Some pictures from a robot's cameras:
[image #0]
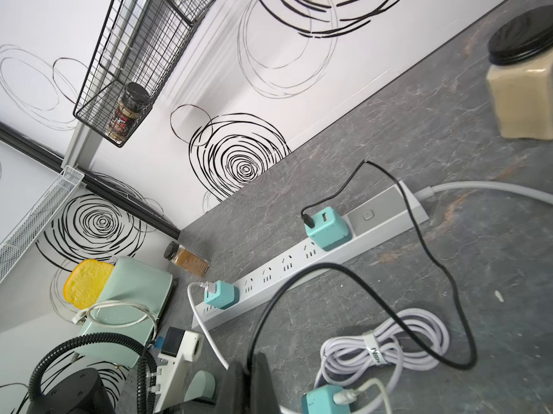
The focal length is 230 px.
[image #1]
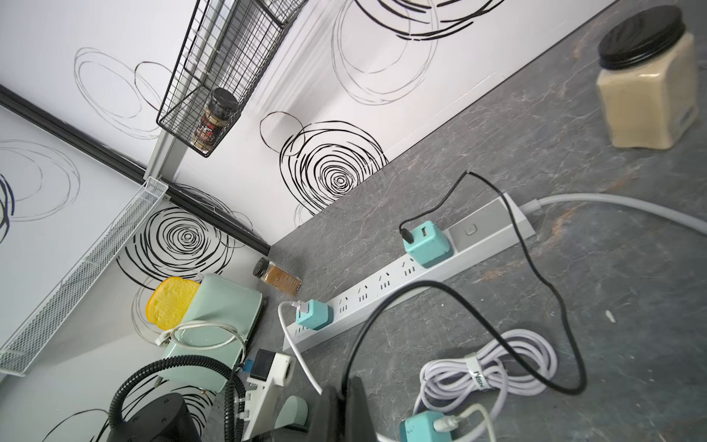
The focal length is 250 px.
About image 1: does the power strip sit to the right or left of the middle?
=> right
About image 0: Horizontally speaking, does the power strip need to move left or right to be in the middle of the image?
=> left
